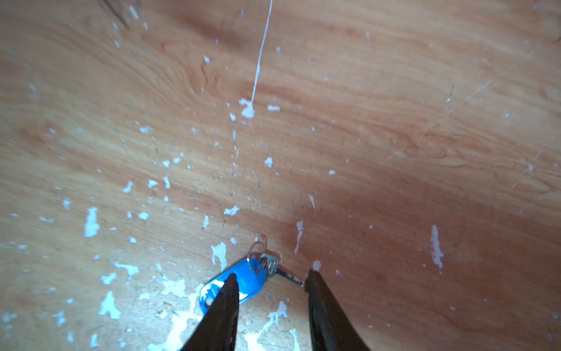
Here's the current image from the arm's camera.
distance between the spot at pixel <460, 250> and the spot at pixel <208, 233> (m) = 0.188
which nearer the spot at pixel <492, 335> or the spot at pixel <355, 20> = spot at pixel <492, 335>
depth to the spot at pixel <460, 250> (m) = 0.147
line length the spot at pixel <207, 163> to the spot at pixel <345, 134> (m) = 0.113
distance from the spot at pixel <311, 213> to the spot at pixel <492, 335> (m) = 0.147
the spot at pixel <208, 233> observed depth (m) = 0.145
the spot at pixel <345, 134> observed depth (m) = 0.162
